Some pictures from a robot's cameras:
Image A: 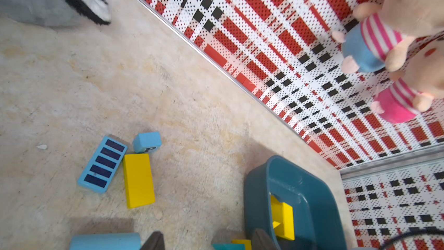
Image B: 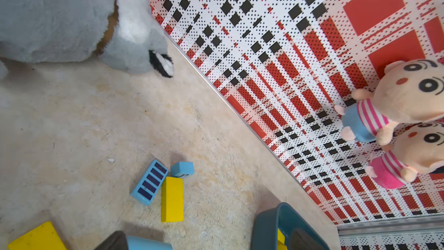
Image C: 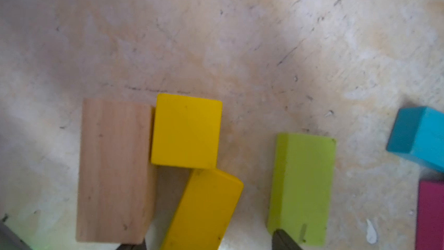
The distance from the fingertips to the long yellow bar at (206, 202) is 1.9 centimeters.
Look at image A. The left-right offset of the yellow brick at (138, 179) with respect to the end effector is 8.5 centimeters to the left.
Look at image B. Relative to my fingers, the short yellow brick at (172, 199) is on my left.
